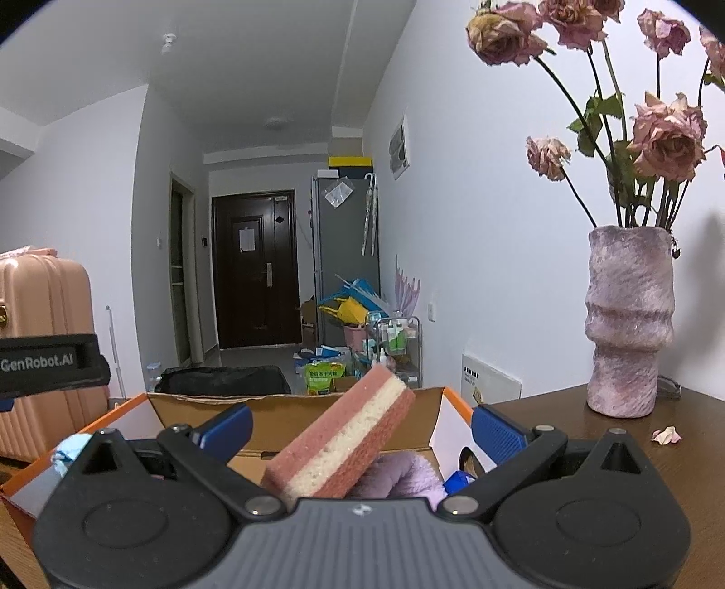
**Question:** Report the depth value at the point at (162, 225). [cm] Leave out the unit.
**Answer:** 268.1

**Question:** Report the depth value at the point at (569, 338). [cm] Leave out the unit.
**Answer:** 74.2

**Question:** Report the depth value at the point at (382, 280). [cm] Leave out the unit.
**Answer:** 281.9

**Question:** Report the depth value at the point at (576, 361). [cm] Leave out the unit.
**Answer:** 71.3

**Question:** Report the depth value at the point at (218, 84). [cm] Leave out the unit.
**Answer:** 222.1

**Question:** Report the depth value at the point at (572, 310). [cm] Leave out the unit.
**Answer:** 72.3

